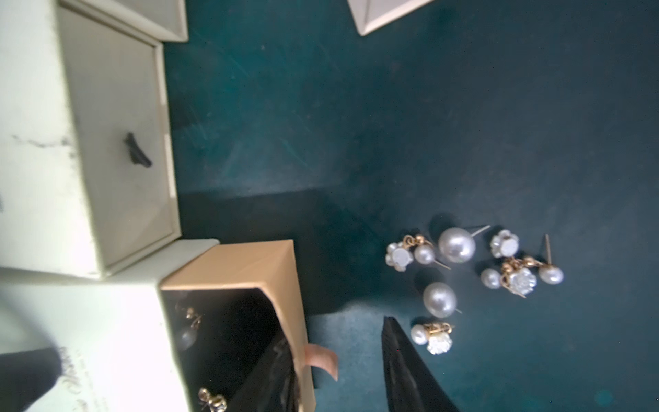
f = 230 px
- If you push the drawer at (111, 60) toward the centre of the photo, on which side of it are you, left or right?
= left
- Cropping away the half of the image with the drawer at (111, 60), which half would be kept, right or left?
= right
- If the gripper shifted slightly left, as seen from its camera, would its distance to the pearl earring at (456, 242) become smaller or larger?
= larger
